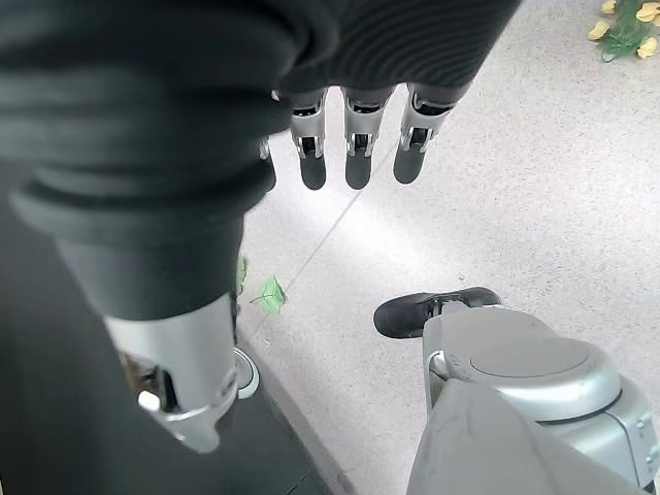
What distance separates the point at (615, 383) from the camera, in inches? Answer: 5.6in.
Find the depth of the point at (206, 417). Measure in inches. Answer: 3.2in.
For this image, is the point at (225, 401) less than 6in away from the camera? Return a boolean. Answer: True
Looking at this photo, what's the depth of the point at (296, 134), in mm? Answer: 162mm.
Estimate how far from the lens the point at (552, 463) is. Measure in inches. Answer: 3.9in.
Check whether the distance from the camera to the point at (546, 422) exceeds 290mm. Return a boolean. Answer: False
